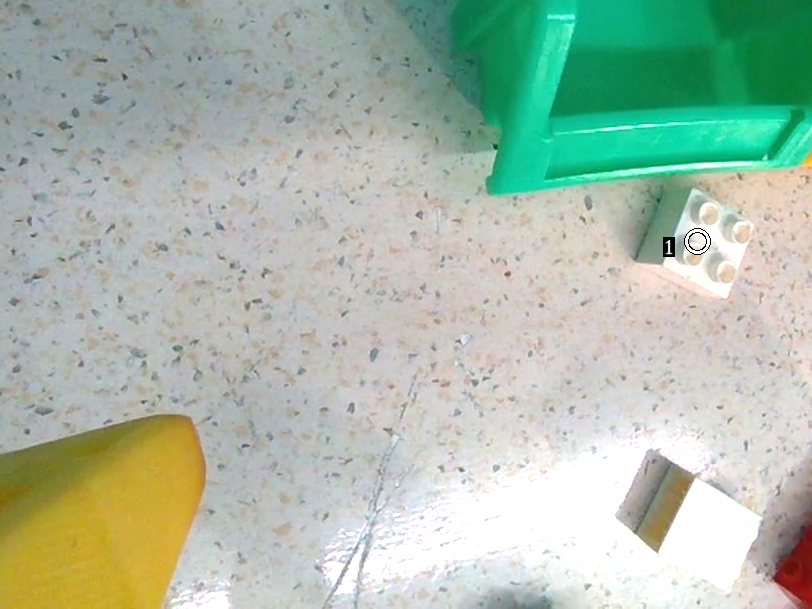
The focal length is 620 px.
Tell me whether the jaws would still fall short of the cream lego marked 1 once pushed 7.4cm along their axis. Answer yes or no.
yes
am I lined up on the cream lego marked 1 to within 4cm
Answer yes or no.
no
